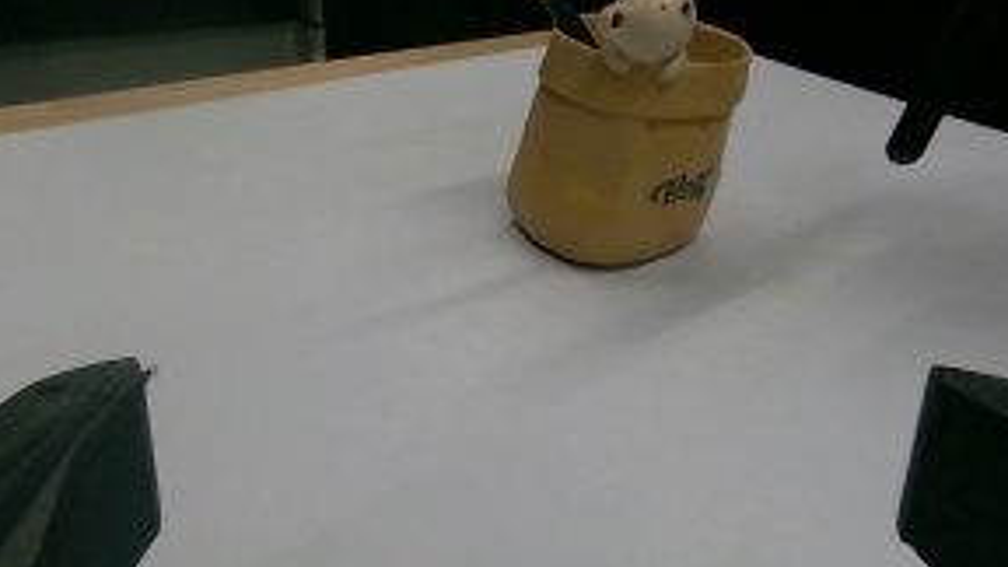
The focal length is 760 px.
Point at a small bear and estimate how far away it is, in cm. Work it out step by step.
Position in the image: (649, 19)
Endpoints: (603, 19), (694, 19)
Span in pixels = 694 - 603 = 91 px
True span ≈ 2.8 cm
Distance from the camera = focal length × true span / span in pixels = 760 × 2.8 / 91 = 23.4 cm
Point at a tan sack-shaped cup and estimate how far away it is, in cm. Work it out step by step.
Position in the image: (614, 180)
Endpoints: (531, 112), (719, 166)
Span in pixels = √((719 - 531)² + (166 - 112)²) = 196 px
True span ≈ 7.3 cm
Distance from the camera = focal length × true span / span in pixels = 760 × 7.3 / 196 = 28.3 cm
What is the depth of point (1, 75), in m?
1.427
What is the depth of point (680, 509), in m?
0.196
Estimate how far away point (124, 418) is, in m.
0.079
